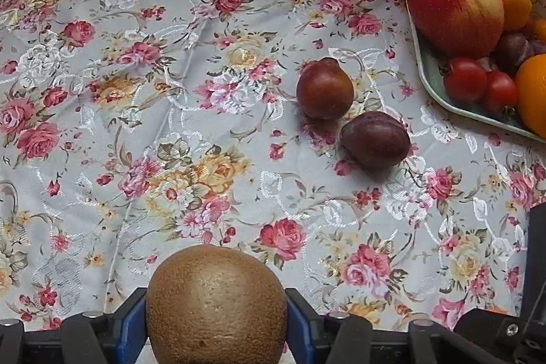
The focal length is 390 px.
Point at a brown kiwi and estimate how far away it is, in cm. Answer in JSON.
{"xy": [216, 319], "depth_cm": 11.8}
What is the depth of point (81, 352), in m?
0.080
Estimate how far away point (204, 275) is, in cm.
12.5
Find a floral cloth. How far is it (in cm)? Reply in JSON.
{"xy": [52, 68], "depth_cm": 24.1}
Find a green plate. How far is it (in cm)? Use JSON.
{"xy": [430, 63], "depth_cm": 24.7}
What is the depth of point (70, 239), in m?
0.210
